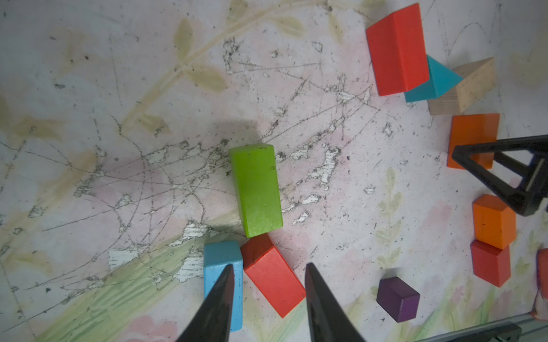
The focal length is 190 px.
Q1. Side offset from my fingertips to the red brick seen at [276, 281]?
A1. right 4 mm

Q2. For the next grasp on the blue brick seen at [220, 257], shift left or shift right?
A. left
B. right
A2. A.

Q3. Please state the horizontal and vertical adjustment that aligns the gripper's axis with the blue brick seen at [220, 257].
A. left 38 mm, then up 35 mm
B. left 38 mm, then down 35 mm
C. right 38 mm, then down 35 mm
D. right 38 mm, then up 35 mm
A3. B.

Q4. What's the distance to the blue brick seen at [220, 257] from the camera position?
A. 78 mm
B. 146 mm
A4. B.

